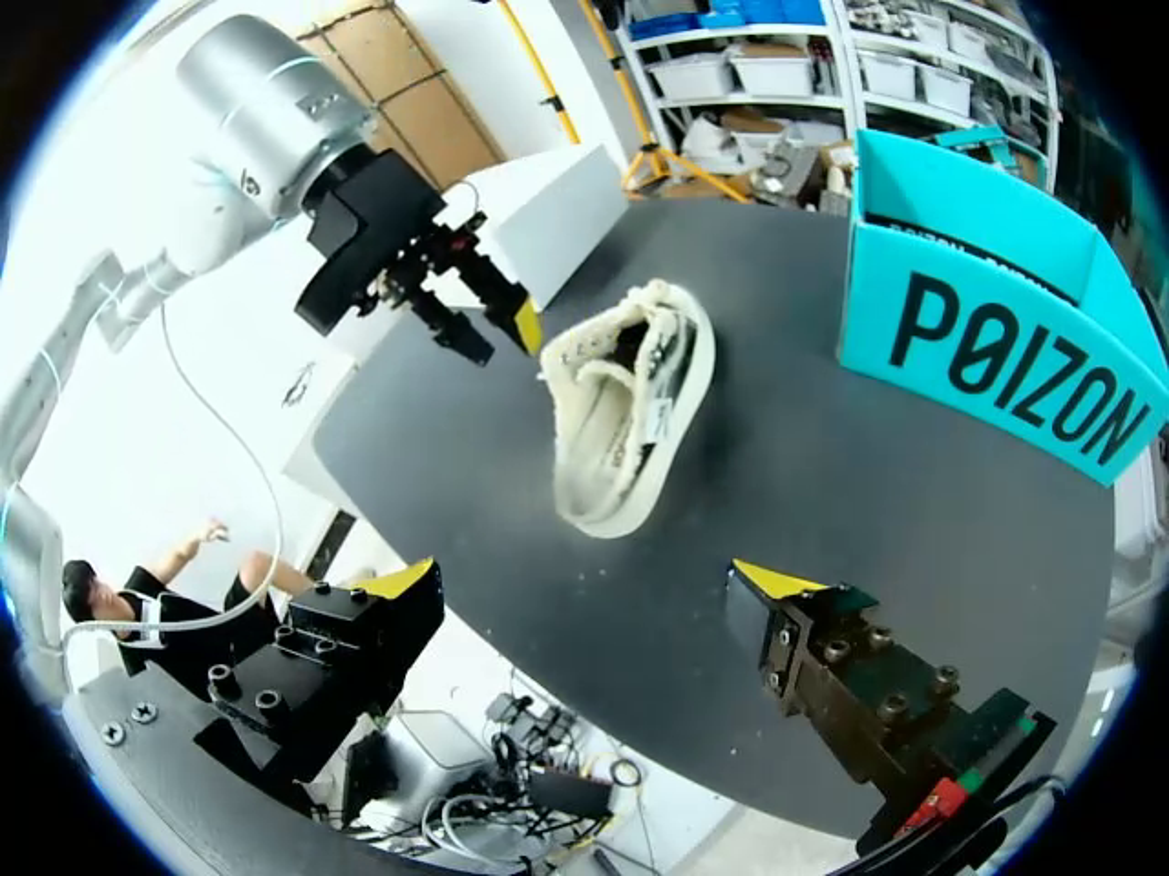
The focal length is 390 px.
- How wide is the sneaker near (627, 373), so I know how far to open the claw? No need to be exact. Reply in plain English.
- The real-world width of the sneaker near (627, 373) is close to 13 cm.
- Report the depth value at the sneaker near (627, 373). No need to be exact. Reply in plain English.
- The sneaker near (627, 373) appears at a camera distance of 31 cm.
